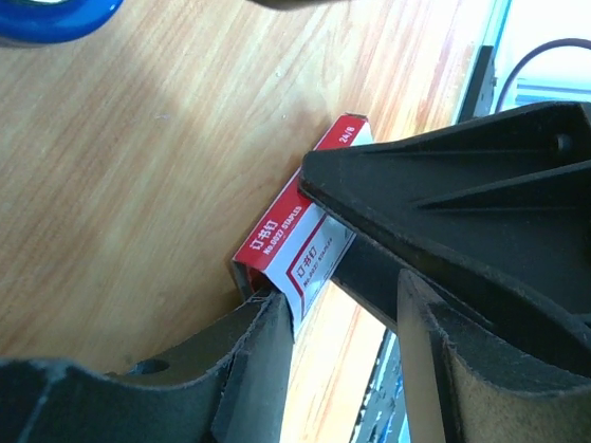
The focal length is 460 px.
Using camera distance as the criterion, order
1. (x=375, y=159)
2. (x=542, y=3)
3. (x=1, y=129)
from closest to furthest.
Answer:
(x=1, y=129), (x=375, y=159), (x=542, y=3)

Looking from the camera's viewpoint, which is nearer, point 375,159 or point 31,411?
point 31,411

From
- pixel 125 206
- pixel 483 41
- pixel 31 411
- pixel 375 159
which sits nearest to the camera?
pixel 31 411

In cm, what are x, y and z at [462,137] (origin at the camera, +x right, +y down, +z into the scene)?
(4.8, -2.4, 12.6)

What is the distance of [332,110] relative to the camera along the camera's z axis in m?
0.164

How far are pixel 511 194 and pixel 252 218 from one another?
0.233ft

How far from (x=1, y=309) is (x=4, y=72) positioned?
3.7cm

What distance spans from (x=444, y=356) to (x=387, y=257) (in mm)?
84

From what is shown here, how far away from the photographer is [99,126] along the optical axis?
0.283 feet

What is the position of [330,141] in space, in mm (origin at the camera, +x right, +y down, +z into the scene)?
(12, -27, 155)

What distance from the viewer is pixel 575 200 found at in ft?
0.359

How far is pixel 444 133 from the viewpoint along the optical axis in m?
0.126

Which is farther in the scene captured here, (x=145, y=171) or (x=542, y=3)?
(x=542, y=3)

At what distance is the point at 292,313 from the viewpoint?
0.436ft

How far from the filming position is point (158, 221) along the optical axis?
0.103m

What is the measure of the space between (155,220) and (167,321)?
0.084ft

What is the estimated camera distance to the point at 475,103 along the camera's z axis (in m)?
0.357

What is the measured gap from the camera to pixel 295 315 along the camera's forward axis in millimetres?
137

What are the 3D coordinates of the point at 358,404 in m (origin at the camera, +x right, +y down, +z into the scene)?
(0.037, 0.107, 0.263)

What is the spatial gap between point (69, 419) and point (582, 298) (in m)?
0.100

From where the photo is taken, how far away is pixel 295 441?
19.2cm

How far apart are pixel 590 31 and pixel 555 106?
552mm

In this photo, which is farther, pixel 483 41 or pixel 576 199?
pixel 483 41
